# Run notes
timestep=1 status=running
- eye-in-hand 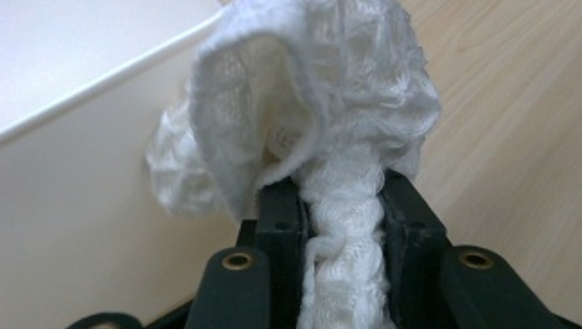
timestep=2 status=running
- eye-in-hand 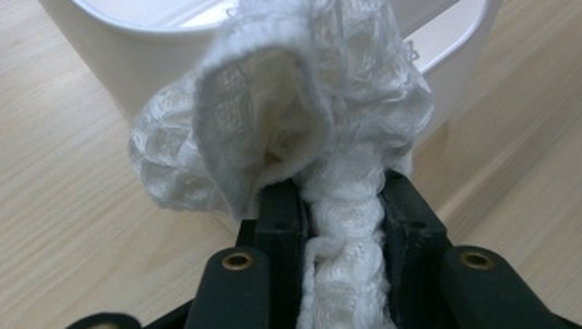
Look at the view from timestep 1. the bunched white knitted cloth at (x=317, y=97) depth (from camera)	8 cm
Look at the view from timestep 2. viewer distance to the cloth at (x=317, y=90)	8 cm
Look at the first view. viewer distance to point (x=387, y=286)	8 cm
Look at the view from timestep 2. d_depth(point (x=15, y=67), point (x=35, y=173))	7 cm
